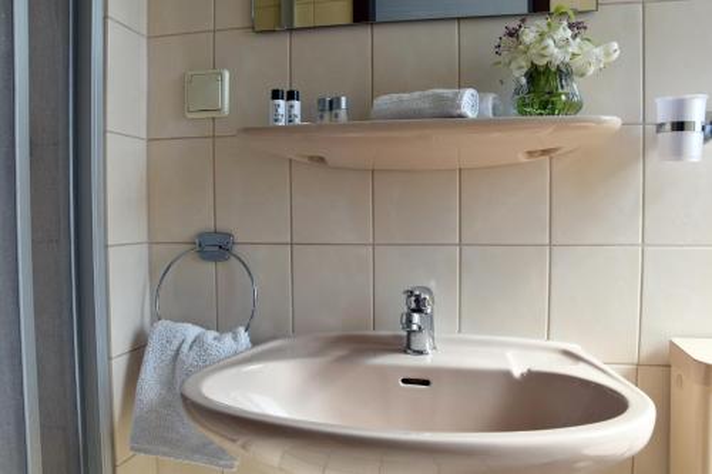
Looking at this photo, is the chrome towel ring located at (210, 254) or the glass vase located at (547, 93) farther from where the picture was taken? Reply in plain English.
Checking the chrome towel ring located at (210, 254) against the glass vase located at (547, 93), the farther from the camera turns out to be the chrome towel ring.

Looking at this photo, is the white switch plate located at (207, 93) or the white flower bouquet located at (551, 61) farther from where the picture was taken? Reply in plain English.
Checking the white switch plate located at (207, 93) against the white flower bouquet located at (551, 61), the farther from the camera turns out to be the white switch plate.

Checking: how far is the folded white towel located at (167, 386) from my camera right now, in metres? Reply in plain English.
In camera coordinates, the folded white towel located at (167, 386) has a depth of 1.199 metres.

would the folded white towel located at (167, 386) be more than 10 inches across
no

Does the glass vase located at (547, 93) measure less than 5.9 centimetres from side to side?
no

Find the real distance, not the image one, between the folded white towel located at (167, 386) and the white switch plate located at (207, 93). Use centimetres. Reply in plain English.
From the folded white towel located at (167, 386) to the white switch plate located at (207, 93) it is 52.7 centimetres.

